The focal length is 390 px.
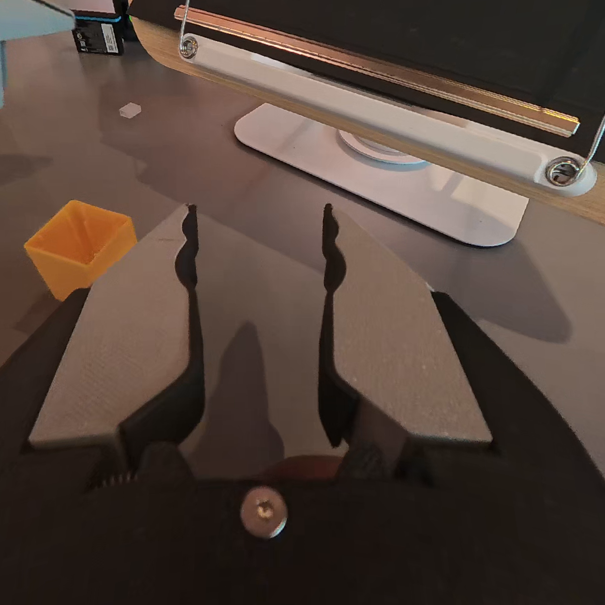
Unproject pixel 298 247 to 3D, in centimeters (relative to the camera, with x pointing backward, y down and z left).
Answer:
(-24.2, -3.6, 0.4)

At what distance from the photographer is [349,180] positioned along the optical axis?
0.921 ft

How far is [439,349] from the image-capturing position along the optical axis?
84mm

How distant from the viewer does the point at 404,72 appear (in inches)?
6.95

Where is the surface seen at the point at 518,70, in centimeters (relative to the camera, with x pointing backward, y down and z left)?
(-16.5, -10.1, -9.2)

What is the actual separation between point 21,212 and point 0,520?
0.24m

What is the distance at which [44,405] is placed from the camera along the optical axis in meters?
0.07

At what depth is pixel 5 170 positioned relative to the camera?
0.818 feet

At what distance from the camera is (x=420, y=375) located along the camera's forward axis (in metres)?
0.08

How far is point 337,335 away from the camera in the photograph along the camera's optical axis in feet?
0.28

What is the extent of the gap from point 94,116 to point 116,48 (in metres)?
0.13

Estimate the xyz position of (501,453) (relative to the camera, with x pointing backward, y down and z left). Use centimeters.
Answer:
(-6.9, 2.2, -3.0)

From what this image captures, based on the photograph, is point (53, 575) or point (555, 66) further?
point (555, 66)

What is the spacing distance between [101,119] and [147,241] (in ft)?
0.89

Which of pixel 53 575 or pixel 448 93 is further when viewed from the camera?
pixel 448 93

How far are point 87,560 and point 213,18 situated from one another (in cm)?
24.4

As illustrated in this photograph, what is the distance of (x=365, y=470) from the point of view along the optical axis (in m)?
0.06

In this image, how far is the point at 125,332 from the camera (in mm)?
79

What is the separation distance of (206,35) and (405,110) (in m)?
0.13

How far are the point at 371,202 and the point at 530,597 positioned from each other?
24.9 cm
